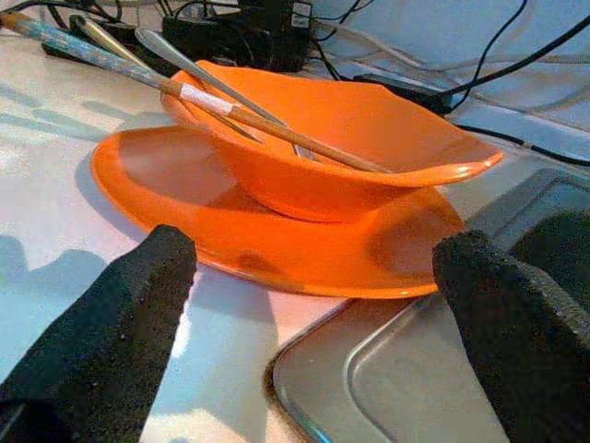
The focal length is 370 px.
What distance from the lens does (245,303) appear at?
0.161 meters

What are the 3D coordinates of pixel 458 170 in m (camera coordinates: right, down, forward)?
(0.075, -0.019, 0.166)

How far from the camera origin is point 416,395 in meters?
0.132

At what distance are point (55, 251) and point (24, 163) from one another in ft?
0.322

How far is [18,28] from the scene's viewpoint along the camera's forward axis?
6.64 inches

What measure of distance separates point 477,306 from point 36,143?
292mm

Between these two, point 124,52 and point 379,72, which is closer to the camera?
point 124,52

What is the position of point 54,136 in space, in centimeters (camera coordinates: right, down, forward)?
(-17.6, -5.7, 27.3)

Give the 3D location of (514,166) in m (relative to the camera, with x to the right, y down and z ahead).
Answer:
(0.236, -0.049, 0.387)

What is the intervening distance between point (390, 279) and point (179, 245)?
11.6cm

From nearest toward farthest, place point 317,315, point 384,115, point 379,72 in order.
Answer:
point 317,315
point 384,115
point 379,72

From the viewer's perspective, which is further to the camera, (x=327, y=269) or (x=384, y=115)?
(x=384, y=115)

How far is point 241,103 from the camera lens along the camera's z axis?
0.802 feet

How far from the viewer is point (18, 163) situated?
0.231m

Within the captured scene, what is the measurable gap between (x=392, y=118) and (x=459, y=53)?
28.4 cm

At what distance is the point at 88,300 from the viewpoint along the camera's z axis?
0.210ft

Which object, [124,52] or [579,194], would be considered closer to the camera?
[124,52]

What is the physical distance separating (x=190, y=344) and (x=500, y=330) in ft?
0.355

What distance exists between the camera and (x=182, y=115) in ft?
0.546

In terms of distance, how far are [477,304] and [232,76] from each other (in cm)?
23.4

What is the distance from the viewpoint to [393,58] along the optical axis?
54.7 centimetres

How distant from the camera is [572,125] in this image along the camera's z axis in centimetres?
42.5

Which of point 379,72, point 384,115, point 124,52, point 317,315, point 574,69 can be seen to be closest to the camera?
point 317,315
